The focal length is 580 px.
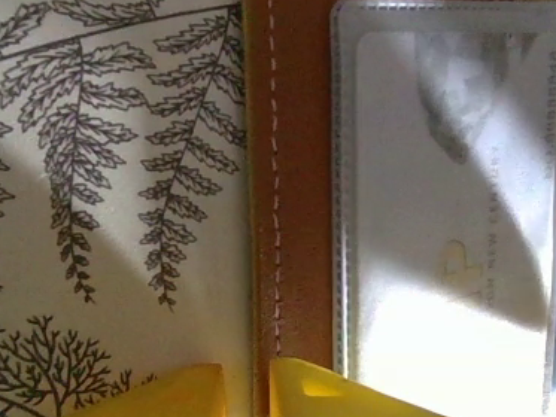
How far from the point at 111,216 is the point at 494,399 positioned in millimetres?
90

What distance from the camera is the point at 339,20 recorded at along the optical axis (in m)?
0.087

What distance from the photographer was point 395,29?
9.2 centimetres

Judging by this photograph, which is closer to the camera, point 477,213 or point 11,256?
point 11,256

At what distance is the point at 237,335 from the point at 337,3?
5.5cm

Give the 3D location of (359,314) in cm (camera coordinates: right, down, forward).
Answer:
(1.4, 1.8, 10.0)

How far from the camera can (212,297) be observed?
0.302 feet

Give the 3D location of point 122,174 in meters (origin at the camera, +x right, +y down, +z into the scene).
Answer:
(-0.022, -0.005, 0.081)

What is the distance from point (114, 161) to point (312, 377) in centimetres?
4.2

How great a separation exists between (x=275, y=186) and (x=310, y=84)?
0.017m

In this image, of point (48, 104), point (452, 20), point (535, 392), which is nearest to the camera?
point (48, 104)

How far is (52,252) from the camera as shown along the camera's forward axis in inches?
3.04

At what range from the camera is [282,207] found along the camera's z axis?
9.1cm

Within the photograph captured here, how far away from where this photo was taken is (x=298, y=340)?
97mm

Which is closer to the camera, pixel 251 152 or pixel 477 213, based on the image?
pixel 251 152

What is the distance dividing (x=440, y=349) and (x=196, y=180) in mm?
57

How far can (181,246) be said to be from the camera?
0.088 m

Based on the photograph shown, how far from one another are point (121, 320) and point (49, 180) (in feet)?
0.076

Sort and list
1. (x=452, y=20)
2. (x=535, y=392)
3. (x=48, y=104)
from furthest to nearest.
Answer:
1. (x=535, y=392)
2. (x=452, y=20)
3. (x=48, y=104)

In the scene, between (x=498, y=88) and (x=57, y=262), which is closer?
(x=57, y=262)

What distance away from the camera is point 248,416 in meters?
0.100

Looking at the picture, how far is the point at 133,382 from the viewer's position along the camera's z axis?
87 mm

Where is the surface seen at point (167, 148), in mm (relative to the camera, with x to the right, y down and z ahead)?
(-16, -9, 84)
